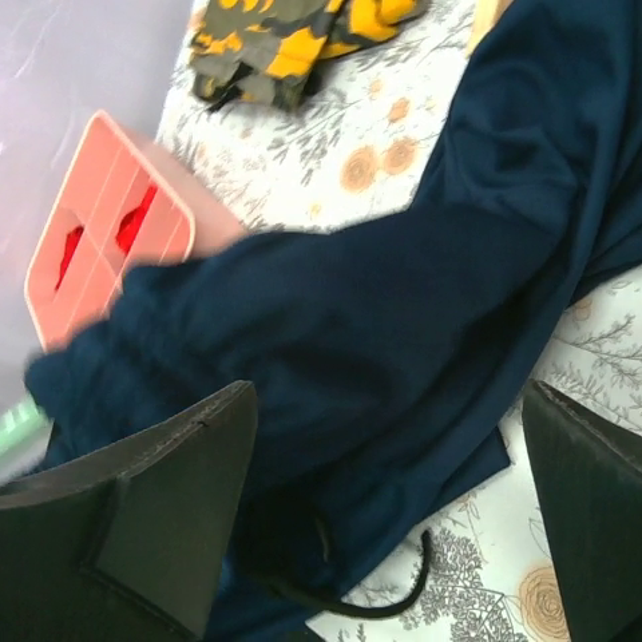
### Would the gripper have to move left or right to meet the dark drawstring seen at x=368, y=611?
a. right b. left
b. left

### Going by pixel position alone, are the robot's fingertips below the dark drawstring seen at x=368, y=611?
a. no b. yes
a. no

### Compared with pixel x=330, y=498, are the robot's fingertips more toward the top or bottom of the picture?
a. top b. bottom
a. top

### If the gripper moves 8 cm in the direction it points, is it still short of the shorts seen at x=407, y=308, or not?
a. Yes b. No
b. No

